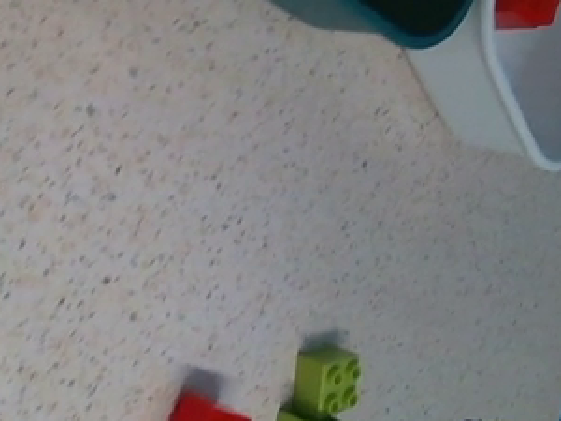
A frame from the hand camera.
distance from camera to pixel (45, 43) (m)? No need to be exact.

About 0.27 m from the camera.

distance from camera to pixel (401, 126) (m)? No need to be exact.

About 0.45 m from the camera.

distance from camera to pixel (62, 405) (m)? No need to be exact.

About 0.30 m from the camera.

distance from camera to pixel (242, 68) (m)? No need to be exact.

About 0.35 m from the camera.

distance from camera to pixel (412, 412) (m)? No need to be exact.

About 0.52 m from the camera.

